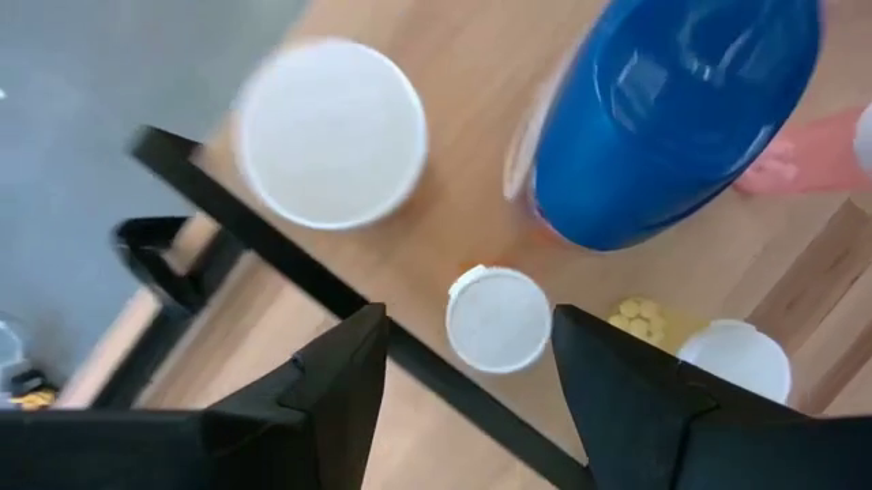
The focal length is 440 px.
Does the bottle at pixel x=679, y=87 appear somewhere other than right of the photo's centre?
no
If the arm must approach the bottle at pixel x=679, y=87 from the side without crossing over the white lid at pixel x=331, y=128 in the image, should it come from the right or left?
right
